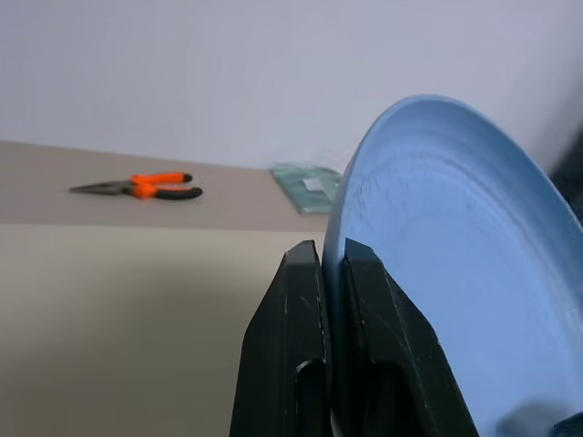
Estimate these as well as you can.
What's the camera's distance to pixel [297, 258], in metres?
0.080 metres
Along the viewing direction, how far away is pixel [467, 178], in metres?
0.189 metres
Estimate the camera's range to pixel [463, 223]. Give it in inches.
7.0 inches
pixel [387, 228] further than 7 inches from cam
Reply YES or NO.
NO
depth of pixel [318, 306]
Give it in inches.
2.7 inches
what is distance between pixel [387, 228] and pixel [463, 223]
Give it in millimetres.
63 millimetres
